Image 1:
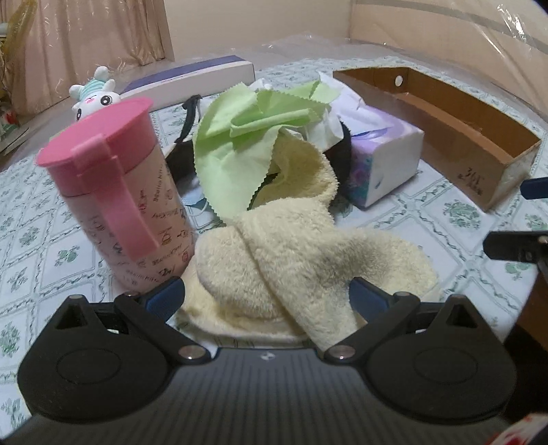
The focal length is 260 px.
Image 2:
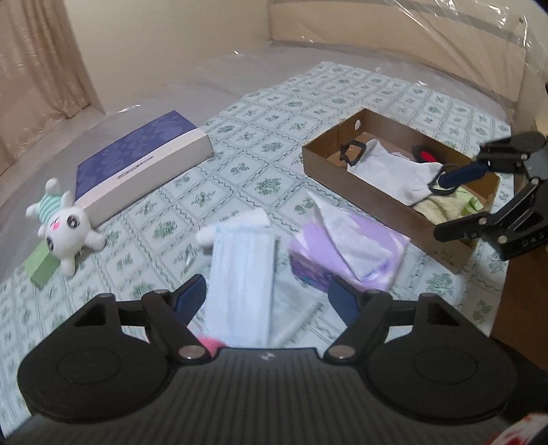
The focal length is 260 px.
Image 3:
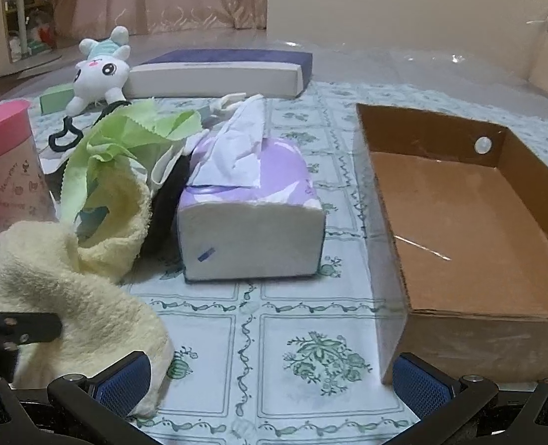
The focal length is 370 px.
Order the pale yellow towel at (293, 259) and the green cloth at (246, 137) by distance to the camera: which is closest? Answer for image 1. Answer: pale yellow towel
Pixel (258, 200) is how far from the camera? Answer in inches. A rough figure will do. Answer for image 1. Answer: 8
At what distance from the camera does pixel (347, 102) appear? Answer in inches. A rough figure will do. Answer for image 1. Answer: 9
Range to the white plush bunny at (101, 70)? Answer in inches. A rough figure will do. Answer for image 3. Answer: 24
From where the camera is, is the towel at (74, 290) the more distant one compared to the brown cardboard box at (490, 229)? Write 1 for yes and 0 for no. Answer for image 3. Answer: 0
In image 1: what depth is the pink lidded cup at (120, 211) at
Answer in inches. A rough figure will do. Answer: 5
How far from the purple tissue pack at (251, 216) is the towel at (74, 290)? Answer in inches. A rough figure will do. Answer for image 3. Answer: 5
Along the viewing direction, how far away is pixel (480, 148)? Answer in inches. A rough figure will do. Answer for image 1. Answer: 7
